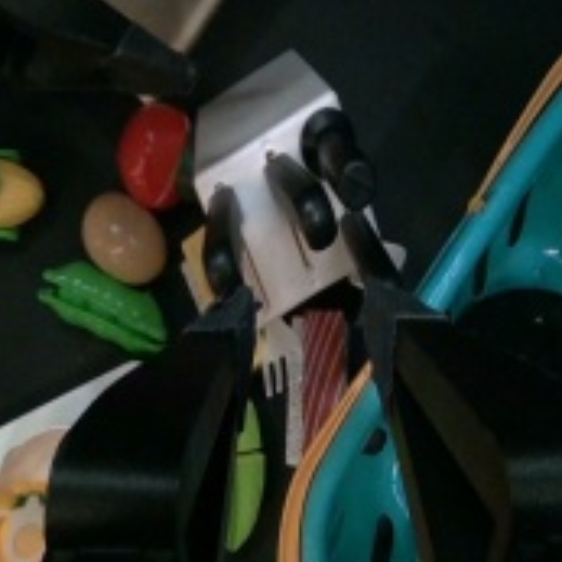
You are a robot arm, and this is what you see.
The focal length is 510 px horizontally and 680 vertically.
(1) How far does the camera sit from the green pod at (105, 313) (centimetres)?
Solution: 30.3 centimetres.
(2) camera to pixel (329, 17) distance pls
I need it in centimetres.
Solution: 32.8 centimetres.
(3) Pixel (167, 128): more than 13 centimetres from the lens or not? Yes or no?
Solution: Yes.
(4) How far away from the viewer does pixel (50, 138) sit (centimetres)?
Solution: 33.3 centimetres.
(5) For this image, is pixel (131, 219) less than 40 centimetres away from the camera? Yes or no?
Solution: Yes.
